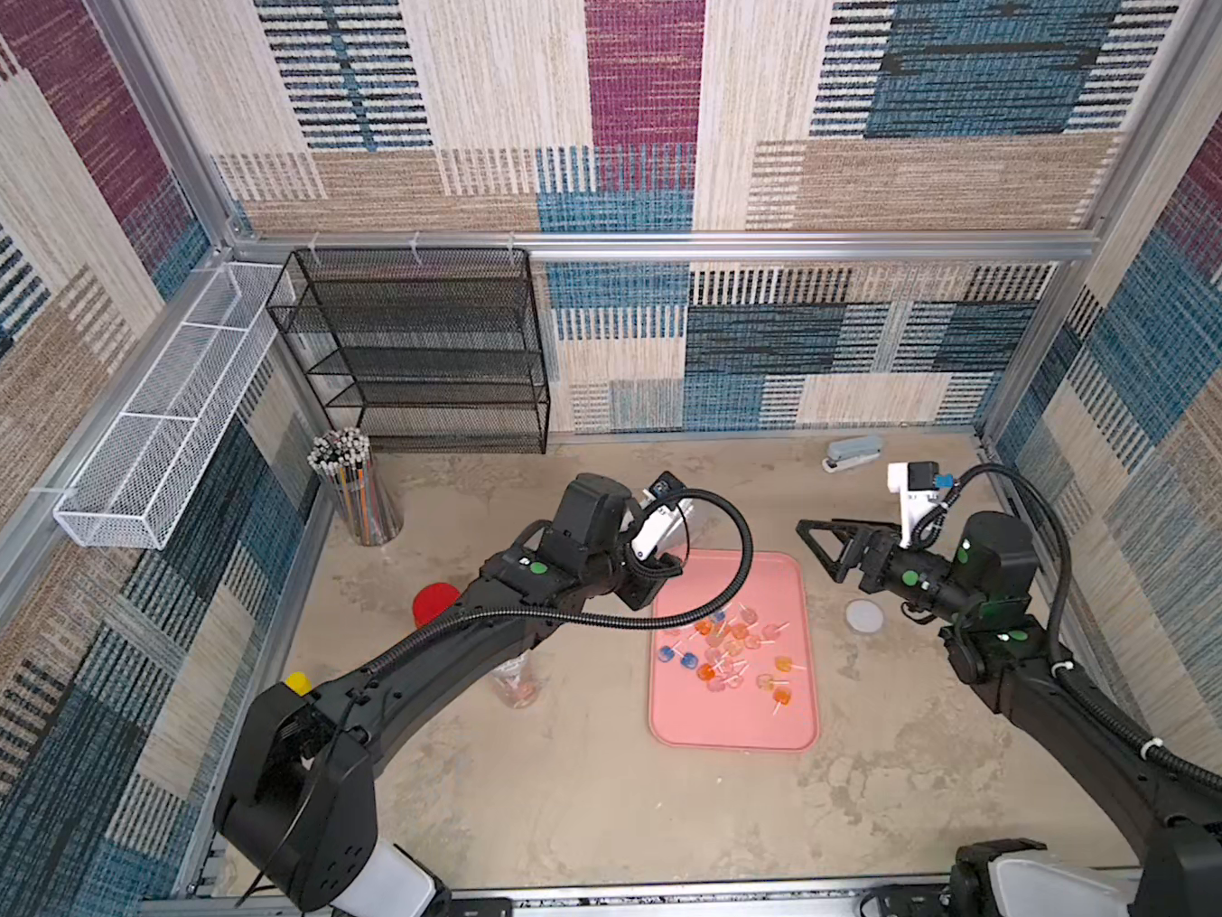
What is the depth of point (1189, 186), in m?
0.815
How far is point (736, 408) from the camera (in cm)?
123.5
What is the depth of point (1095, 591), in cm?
101.1
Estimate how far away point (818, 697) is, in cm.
90.5
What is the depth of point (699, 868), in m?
0.797
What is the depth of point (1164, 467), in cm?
86.4
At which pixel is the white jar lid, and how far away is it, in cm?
(861, 614), 100.5 cm
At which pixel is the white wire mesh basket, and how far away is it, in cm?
(224, 328), 89.4 cm
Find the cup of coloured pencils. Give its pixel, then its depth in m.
(346, 455), 0.959 m
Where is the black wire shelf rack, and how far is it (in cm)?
(416, 350), 112.5 cm
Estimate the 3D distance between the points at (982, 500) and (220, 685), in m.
1.183
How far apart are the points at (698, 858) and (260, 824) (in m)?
0.518
